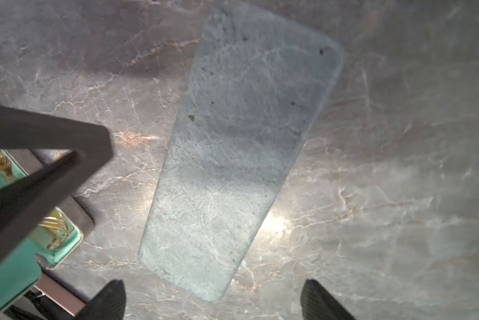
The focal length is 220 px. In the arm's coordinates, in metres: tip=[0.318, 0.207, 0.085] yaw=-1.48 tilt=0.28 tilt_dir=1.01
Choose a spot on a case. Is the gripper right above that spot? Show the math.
Case: pixel (235, 152)
Where the gripper would land: (234, 211)
Error right in the picture ~ 0.000 m
Error up in the picture ~ 0.040 m
Picture right, in the arm's axes = (cos(yaw), sin(yaw)) = (cos(-1.48), sin(-1.48)) = (0.091, -0.996)
Picture up, in the arm's axes = (-sin(yaw), cos(yaw)) = (0.996, 0.091)
Move = error right * picture right + error up * picture up = 0.000 * (0.091, -0.996) + 0.040 * (0.996, 0.091) = (0.040, 0.004) m
New position = tip + move = (0.318, 0.207) + (0.040, 0.004) = (0.358, 0.211) m
Distance to move = sqrt(0.040**2 + 0.004**2) = 0.040 m
Lined up (within 0.02 m)? 0.040 >= 0.02, so no
